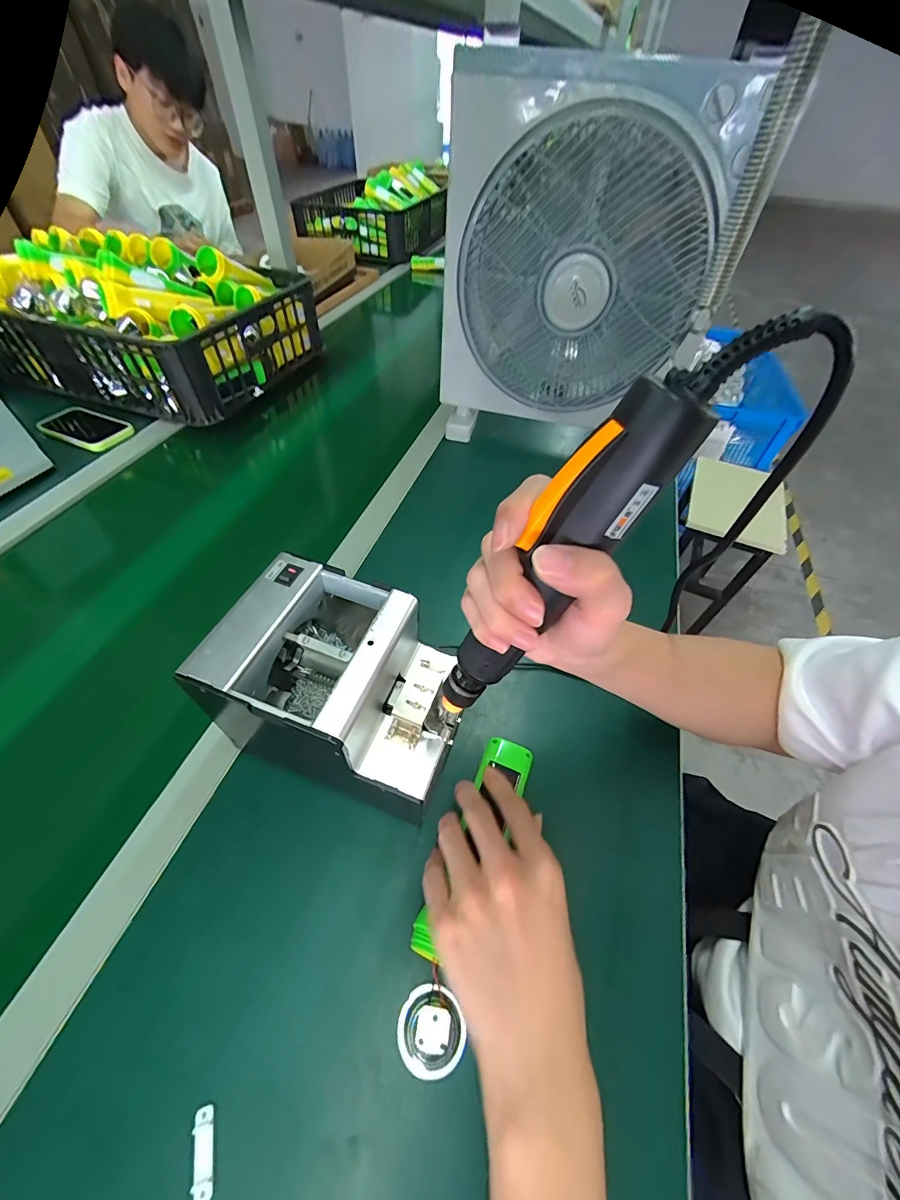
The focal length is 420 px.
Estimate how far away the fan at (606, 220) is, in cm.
55.7
